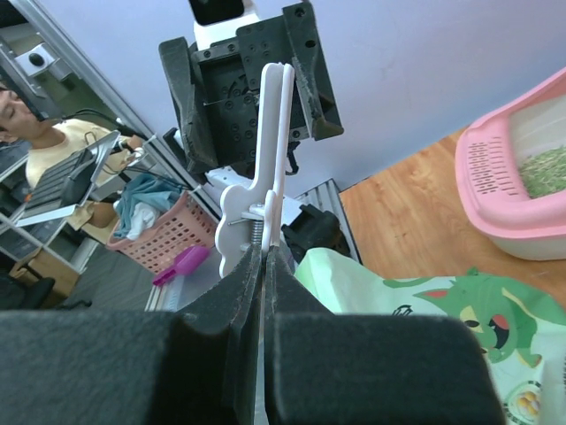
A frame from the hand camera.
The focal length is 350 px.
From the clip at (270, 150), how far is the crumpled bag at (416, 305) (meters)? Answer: 0.271
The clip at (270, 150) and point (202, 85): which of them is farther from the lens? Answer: point (202, 85)
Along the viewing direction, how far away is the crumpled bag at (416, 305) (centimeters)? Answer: 34.5
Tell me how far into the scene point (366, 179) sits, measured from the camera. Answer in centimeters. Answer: 79.1
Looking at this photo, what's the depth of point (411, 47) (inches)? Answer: 27.5
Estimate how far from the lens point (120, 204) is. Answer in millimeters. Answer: 865
